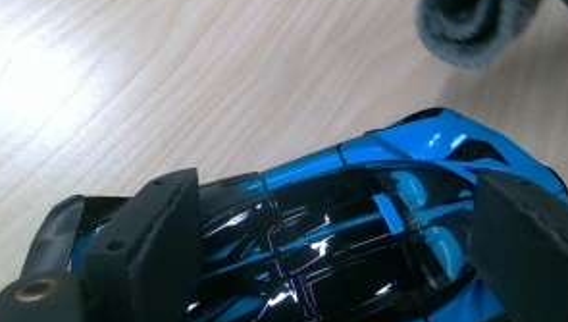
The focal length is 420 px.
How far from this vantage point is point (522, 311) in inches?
2.86

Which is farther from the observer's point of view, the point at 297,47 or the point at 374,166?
the point at 297,47

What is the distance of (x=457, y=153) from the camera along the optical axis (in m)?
0.113

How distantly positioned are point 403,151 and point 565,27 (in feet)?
0.451

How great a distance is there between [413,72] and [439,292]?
0.364 ft

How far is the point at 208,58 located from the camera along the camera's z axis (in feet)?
0.624

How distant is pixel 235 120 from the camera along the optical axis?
16.8 centimetres

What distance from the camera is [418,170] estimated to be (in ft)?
0.350

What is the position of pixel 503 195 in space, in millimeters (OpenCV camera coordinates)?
(42, 7, 79)

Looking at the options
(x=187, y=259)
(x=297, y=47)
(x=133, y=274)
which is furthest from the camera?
(x=297, y=47)

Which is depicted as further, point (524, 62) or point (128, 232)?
point (524, 62)

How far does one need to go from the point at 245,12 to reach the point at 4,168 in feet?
0.410

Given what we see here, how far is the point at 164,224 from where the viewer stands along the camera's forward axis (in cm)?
7.4

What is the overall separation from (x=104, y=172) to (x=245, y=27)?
94 mm

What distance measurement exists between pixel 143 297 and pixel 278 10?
0.173 metres

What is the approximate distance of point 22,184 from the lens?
15.6 cm

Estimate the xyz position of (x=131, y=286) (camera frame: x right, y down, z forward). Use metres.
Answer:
(-0.023, 0.019, 0.063)

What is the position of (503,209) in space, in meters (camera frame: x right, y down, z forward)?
(0.042, 0.009, 0.079)

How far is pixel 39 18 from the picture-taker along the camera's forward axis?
21.3 cm

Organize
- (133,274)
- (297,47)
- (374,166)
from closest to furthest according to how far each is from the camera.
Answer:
(133,274) < (374,166) < (297,47)

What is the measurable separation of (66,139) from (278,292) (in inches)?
4.82

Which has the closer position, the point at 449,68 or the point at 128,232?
the point at 128,232

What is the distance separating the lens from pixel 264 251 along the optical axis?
91 mm
